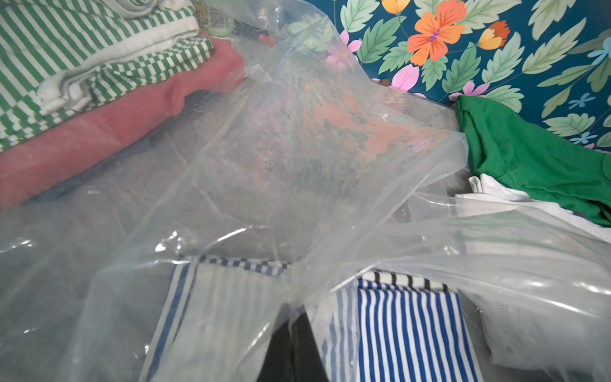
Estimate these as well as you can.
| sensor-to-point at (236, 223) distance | 8.3 inches. |
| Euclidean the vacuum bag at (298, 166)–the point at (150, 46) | 7.8 inches. |
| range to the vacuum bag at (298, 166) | 10.1 inches. |
